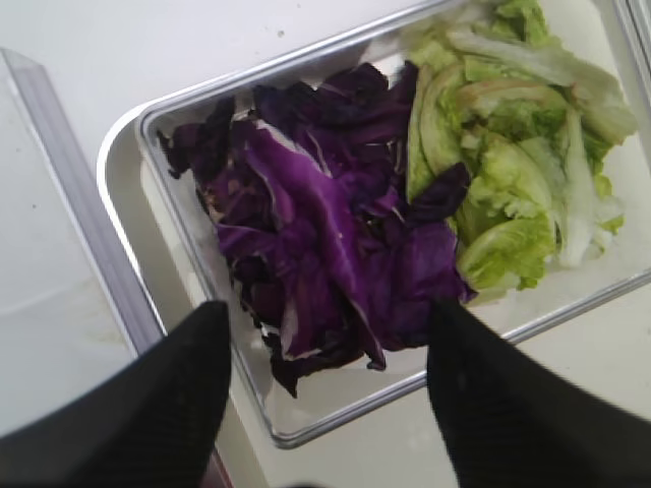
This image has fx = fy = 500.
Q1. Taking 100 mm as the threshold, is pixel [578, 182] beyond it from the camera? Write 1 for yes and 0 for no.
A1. 1

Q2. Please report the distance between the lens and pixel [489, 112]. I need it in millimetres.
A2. About 208 mm.

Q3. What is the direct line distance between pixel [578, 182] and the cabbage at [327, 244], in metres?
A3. Roughly 0.114 m.

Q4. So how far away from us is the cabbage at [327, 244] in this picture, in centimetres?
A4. It's about 19.5 cm away.

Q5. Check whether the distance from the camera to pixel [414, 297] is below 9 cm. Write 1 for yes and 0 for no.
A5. 0

